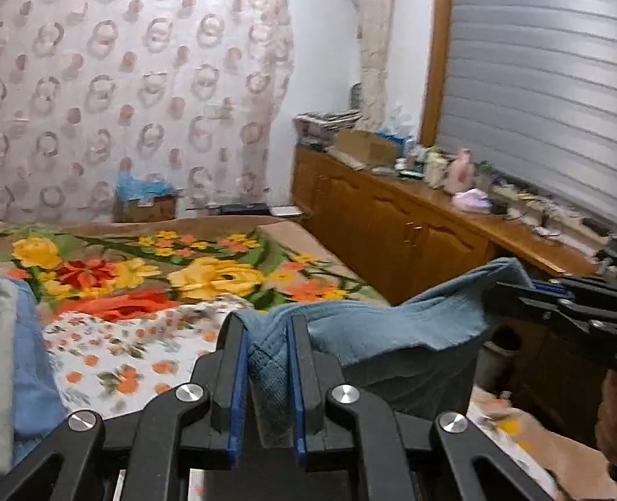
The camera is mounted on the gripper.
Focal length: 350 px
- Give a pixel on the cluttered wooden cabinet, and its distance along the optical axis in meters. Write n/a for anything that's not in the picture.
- column 420, row 222, 1.52 m
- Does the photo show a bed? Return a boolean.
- true
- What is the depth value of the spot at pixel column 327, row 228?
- Along the camera's viewing axis, the spot at pixel column 327, row 228 is 2.09 m out.
